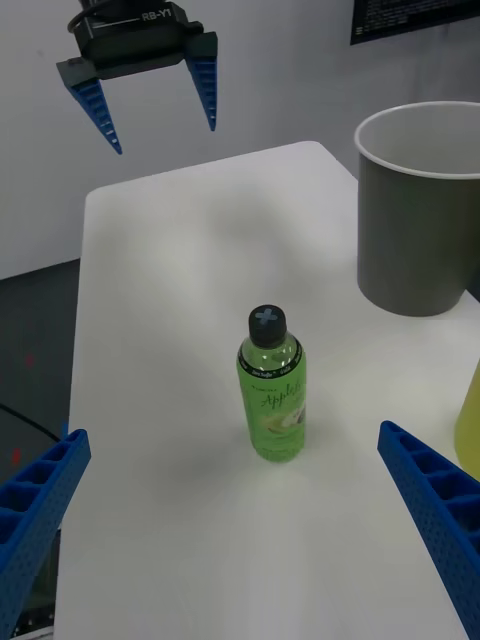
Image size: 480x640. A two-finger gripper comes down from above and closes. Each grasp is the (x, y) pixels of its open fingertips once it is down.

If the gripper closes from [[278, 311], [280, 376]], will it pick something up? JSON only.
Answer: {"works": true}

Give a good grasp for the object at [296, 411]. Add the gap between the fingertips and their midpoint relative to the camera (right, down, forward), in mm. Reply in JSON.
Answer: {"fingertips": [[231, 353], [306, 345]], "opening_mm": 64, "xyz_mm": [28, 22, 333]}

